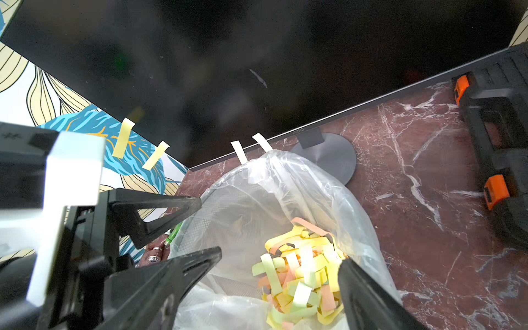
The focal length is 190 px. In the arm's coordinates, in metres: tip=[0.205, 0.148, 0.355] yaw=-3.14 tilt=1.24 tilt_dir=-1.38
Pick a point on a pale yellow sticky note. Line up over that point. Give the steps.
Pale yellow sticky note: pixel (121, 143)
Where the gripper would land: (355, 319)
Gap right in the picture ≈ -0.309 m
Gap up in the picture ≈ 0.238 m
Picture right, in the arm's axes = (cos(yaw), sin(yaw)) = (cos(-3.14), sin(-3.14)) = (-1.000, -0.002)
Picture up, in the arm's axes = (-sin(yaw), cos(yaw)) = (0.002, -1.000)
Move = gap right * picture right + gap up * picture up = -0.309 * (-1.000, -0.002) + 0.238 * (0.002, -1.000) = (0.309, -0.237) m
Goal = tip + move = (0.205, 0.148) + (0.309, -0.237) = (0.514, -0.089) m
Distance to move = sqrt(0.309^2 + (-0.237)^2) = 0.389 m
Lined up before moving (within 0.02 m)? 0.389 >= 0.02, so no
